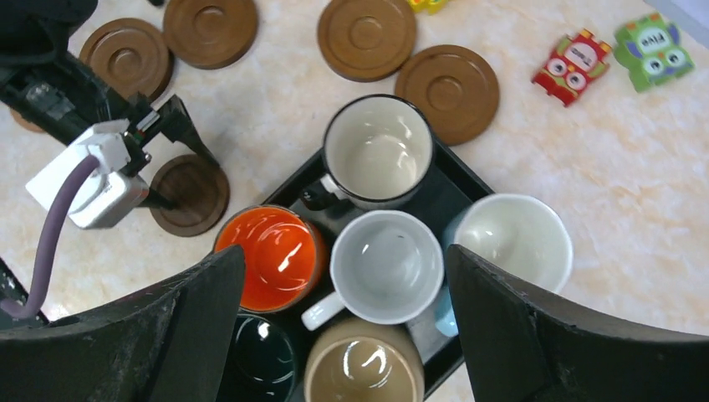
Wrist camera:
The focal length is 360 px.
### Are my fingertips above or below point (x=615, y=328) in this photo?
In the photo, the fingertips are above point (x=615, y=328).

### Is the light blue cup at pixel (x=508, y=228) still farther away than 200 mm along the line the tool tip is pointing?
no

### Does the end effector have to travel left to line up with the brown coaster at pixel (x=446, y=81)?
no

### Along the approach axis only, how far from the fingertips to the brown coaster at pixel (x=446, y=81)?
The brown coaster at pixel (x=446, y=81) is 266 mm ahead.

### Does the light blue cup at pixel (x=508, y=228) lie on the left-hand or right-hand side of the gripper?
Right, no doubt.

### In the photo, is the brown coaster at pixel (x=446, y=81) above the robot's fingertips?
Yes.

